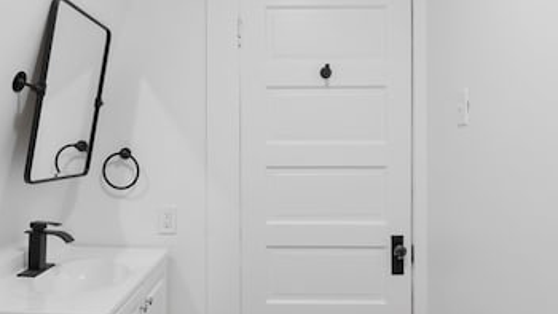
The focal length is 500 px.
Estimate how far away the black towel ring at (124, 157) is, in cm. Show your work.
Opposite edges: (120, 147), (120, 191)
Real span ≈ 19.6 cm
Span in pixels = 191 − 147 = 44 px
Depth = focal length × real span / span in pixels = 500 × 19.6 / 44 = 222.7 cm
